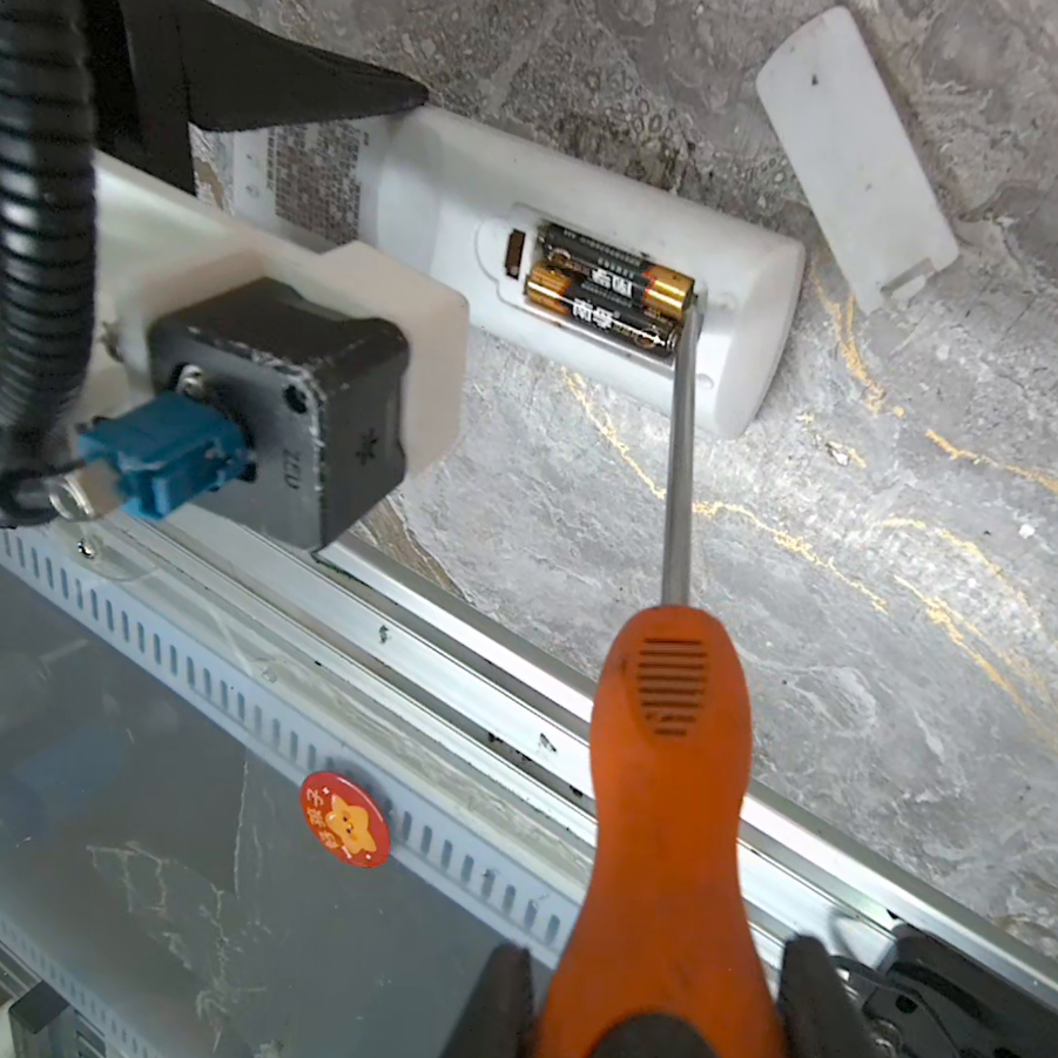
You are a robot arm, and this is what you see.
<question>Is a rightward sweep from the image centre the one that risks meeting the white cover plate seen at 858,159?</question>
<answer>yes</answer>
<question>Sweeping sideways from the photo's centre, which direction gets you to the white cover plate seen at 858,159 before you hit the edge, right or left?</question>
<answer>right</answer>
